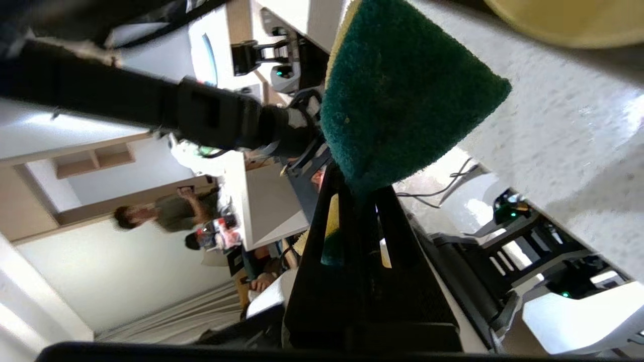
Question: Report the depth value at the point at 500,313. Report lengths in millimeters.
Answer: It's 495 mm away.

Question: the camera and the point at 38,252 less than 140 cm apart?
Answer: Nope

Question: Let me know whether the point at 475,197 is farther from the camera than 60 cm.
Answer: Yep

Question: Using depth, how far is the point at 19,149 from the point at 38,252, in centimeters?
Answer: I get 99.5 cm.

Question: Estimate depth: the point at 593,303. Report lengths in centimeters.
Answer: I'd say 79.9 cm.

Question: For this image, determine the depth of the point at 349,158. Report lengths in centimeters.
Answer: About 10.5 cm.

